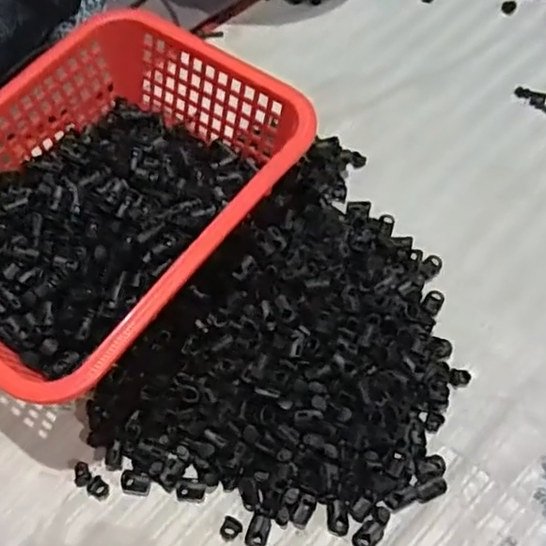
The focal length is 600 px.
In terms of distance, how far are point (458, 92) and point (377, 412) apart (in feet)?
1.139

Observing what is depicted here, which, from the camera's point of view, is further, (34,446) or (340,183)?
(340,183)

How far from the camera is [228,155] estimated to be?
524 mm

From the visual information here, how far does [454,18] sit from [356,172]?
235 mm

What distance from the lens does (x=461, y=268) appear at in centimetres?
51.0

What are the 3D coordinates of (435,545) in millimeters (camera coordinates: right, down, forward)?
(105, 179, 388)

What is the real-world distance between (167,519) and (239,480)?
0.179ft

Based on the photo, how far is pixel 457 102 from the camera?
616 millimetres

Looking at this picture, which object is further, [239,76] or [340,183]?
[340,183]

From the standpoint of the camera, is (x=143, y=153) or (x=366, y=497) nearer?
(x=366, y=497)

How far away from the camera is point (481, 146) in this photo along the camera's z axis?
589mm

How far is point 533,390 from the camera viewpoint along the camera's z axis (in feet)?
1.502

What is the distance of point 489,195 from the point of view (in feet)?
1.833

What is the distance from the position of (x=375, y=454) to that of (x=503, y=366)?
0.128 metres

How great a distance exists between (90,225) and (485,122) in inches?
14.72

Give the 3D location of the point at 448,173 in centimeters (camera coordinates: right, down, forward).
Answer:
(15.0, -8.3, 56.9)

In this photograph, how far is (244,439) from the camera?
39.9cm

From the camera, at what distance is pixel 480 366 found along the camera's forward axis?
0.467 metres

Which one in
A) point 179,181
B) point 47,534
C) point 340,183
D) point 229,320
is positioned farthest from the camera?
point 340,183

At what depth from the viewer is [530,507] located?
40.7 centimetres

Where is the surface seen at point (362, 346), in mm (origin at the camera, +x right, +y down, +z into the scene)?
(61, 54, 431)

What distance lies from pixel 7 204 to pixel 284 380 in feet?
0.824

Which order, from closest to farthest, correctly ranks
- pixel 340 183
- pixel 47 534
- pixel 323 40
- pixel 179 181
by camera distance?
pixel 47 534
pixel 179 181
pixel 340 183
pixel 323 40
